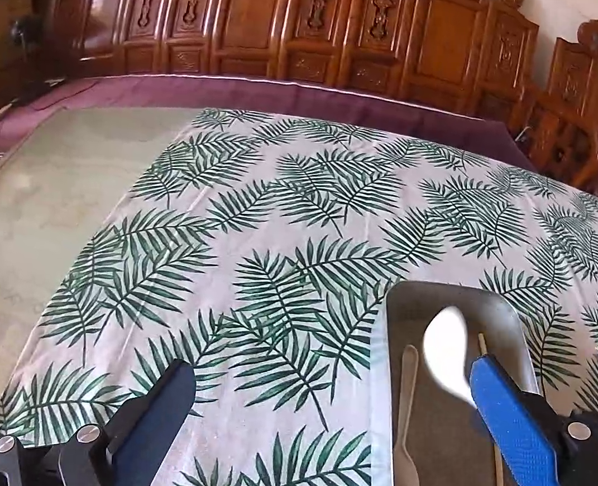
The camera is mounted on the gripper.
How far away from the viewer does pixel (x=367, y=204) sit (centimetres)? Around 42.7 cm
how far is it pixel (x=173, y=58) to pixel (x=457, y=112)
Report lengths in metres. Around 1.107 m
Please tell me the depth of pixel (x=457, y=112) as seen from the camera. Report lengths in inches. Around 43.5 in
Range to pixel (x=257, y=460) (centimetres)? Around 20.2 cm
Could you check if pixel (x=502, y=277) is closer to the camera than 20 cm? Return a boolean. False
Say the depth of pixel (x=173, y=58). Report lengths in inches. Around 45.7 in
